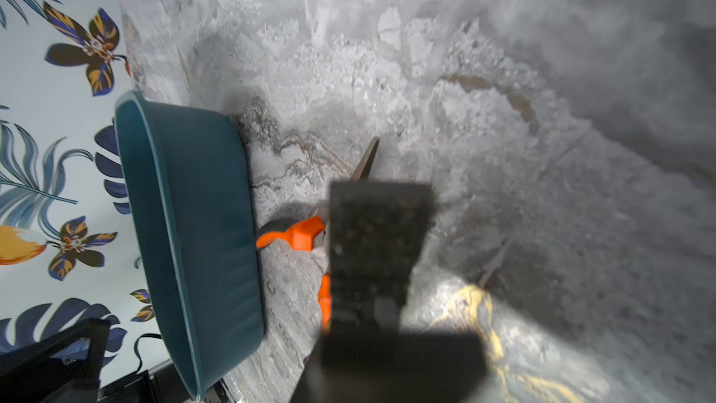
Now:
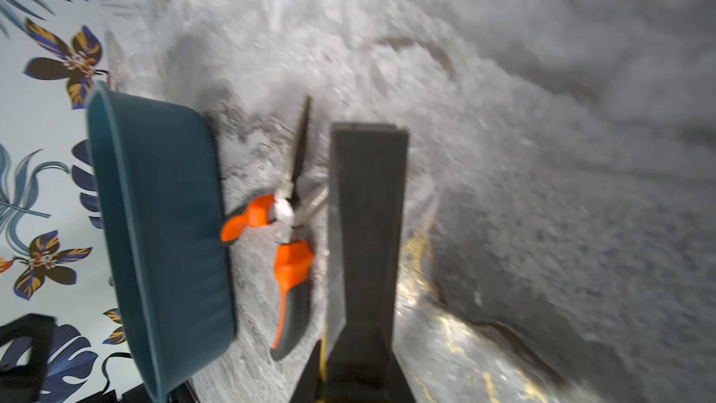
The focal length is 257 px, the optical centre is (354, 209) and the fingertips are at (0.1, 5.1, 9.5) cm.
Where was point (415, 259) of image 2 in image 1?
[472, 307]
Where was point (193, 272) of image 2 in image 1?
[226, 280]
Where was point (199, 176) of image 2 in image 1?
[233, 186]
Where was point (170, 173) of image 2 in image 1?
[203, 185]
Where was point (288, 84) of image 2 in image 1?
[332, 104]
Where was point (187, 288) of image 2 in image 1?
[220, 295]
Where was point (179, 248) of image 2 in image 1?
[215, 257]
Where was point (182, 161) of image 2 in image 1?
[214, 171]
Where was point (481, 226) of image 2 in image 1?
[554, 289]
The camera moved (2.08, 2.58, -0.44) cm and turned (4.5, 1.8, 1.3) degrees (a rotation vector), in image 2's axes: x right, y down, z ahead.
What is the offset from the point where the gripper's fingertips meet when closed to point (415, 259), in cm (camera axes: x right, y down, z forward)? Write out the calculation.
Same point in image 1: (472, 307)
Lens distortion: small
Without the rotation = (472, 307) rotated by (-4.5, -1.8, -1.3) degrees = (469, 327)
Parallax in y = 327 - 259 = 68 px
Pixels from centre = 327 - 209 = 118 px
Depth = (focal length * move down - pixels from centre * move ahead) / parallax = (257 * 2.58 - 118 * (-0.44)) / 68 = (663.06 - (-51.92)) / 68 = 714.98 / 68 = 10.5 cm
Right of the camera = (x - centre x) * depth / focal length = (415 - 354) * 10.5 / 257 = 2.5 cm
Down from the camera = (y - centre y) * depth / focal length = (259 - 209) * 10.5 / 257 = 2.0 cm
Offset = (right, down, depth) - fingertips = (2.5, 2.0, 10.5) - (0.1, 5.1, 9.5) = (2.4, -3.1, 1.0) cm
Is that point where the fingertips would close? no
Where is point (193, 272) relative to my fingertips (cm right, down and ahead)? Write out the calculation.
Same point in image 1: (226, 280)
Lens distortion: small
Without the rotation = (226, 280) rotated by (-4.5, -1.8, -1.3) degrees = (214, 307)
Parallax in y = 307 - 272 = 35 px
Pixels from centre = 307 - 209 = 98 px
Depth = (focal length * move down - pixels from centre * move ahead) / parallax = (257 * 2.58 - 98 * (-0.44)) / 35 = (663.06 - (-43.12)) / 35 = 706.18 / 35 = 20.2 cm
Right of the camera ≈ -12.7 cm
Down from the camera ≈ 4.6 cm
Offset = (right, down, depth) - fingertips = (-12.7, 4.6, 20.2) - (0.1, 5.1, 9.5) = (-12.8, -0.5, 10.7) cm
Is that point where the fingertips would close? no
